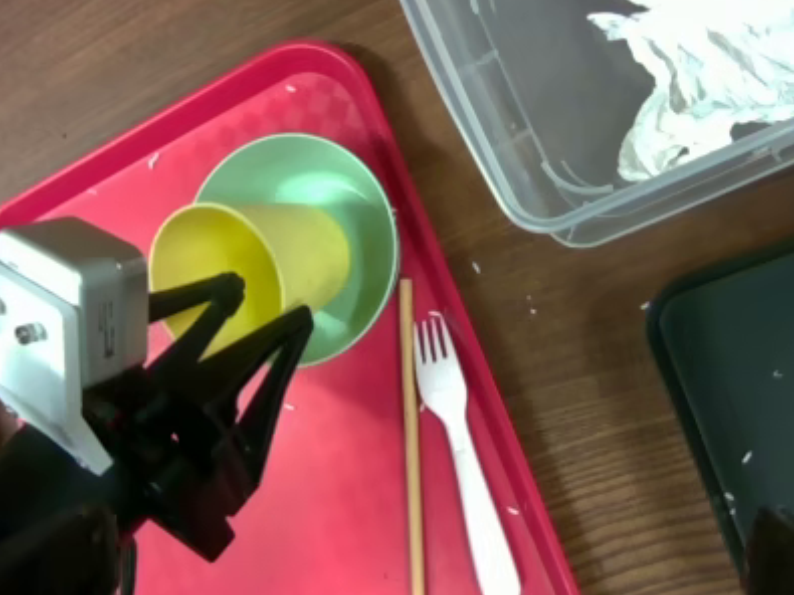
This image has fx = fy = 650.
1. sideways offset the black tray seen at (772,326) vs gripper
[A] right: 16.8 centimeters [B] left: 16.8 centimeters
[A]
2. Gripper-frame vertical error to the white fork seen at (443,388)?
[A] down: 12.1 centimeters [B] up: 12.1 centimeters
[A]
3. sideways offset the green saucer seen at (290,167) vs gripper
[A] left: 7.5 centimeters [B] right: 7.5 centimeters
[A]
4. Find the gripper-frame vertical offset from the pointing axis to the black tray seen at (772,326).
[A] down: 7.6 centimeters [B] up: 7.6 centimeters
[A]
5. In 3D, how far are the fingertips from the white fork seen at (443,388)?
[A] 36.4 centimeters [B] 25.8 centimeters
[B]
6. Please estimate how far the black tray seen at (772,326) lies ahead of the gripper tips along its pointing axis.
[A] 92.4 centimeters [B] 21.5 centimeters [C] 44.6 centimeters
[B]
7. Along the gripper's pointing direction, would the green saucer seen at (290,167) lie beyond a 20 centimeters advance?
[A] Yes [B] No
[A]
